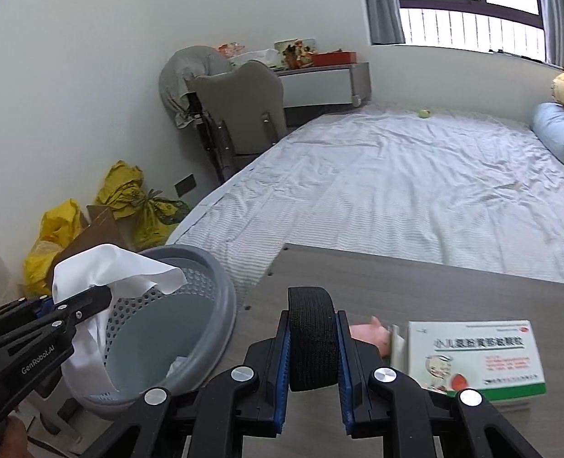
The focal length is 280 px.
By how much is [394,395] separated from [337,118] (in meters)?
1.364

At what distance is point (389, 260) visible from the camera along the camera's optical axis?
322 millimetres

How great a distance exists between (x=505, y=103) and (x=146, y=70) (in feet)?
6.683

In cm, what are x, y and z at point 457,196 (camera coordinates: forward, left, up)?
(56.9, -41.2, 8.8)

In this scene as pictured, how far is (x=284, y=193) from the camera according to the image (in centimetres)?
72.1

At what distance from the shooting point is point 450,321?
0.231 metres

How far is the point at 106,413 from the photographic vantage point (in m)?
0.192

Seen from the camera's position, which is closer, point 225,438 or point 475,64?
point 225,438

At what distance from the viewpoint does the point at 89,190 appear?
1.121 m

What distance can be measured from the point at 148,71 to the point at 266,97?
77.8 centimetres

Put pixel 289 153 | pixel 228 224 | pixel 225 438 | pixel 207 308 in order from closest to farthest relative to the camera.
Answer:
pixel 225 438 → pixel 207 308 → pixel 228 224 → pixel 289 153

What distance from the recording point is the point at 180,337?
0.476 metres

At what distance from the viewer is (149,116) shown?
1369 millimetres

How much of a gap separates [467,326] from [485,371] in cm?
4.5

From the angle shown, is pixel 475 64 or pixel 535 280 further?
pixel 475 64

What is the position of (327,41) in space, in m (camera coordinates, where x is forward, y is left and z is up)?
(1.446, -0.244, 1.184)

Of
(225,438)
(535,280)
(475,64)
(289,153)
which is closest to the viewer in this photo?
(225,438)

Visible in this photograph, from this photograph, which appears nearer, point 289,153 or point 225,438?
point 225,438

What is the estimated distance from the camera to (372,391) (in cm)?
6.7

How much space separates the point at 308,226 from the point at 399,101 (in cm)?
133.3

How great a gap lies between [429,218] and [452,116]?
103.4 cm

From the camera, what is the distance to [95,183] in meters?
1.148

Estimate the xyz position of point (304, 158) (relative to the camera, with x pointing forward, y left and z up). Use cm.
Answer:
(90.2, -7.0, 23.1)
